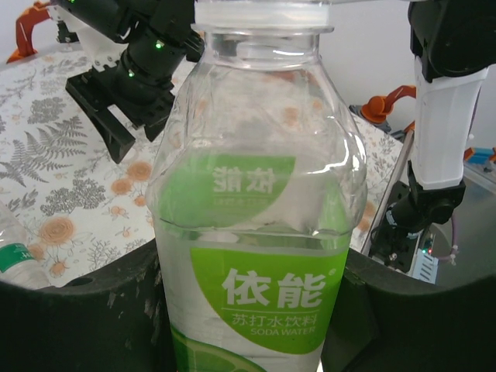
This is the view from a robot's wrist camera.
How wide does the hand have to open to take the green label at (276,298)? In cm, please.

The green label at (276,298): about 3.6 centimetres.

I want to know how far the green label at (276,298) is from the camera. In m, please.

Estimated at 0.080 metres.

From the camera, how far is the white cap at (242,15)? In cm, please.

Its depth is about 7.3 centimetres.

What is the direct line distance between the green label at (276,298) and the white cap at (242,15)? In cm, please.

I'd say 7.2 centimetres.

